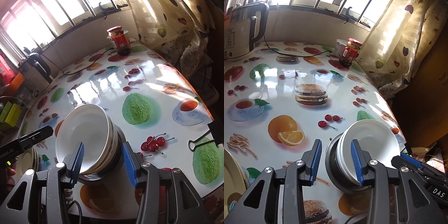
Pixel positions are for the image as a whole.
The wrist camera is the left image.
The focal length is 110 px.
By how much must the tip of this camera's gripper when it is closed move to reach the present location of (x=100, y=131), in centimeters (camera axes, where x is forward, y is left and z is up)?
(1.7, 0.5, 1.6)

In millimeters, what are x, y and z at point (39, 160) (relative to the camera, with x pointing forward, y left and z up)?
(257, 233, -157)

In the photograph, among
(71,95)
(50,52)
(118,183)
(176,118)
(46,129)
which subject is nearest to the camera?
(46,129)

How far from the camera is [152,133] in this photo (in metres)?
0.197

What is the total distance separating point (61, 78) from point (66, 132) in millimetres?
497

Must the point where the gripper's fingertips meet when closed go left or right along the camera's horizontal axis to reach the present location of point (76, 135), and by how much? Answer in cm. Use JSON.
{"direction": "left", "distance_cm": 4.6}

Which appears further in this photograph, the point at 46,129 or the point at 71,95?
the point at 71,95

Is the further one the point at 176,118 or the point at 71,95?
the point at 71,95

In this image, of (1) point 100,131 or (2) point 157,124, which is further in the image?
(2) point 157,124

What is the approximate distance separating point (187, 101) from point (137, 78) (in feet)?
0.535

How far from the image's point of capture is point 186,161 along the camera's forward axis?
0.139m

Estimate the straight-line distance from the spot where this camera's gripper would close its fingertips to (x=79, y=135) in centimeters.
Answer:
5.3

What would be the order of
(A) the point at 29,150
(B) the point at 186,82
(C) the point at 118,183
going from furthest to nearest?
(A) the point at 29,150, (B) the point at 186,82, (C) the point at 118,183

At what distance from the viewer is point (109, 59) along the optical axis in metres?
0.457

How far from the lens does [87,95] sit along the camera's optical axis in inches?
13.56

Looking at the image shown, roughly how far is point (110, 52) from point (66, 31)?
0.323 metres

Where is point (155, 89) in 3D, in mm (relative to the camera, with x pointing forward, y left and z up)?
(256, -115, 60)

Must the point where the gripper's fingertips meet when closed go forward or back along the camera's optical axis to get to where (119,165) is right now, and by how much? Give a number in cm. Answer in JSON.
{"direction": "forward", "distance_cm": 2.0}

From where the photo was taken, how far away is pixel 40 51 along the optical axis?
52.2 centimetres

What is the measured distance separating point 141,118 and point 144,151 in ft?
0.241

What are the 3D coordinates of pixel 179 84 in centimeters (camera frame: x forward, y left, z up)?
(23.2, -18.0, 7.3)

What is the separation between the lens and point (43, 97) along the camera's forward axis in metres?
0.505

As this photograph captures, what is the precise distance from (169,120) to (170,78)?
0.445 feet

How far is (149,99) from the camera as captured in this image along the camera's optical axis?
24.7 centimetres

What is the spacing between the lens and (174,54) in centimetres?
41.3

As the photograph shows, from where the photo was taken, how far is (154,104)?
0.233 metres

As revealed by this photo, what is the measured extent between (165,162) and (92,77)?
381 mm
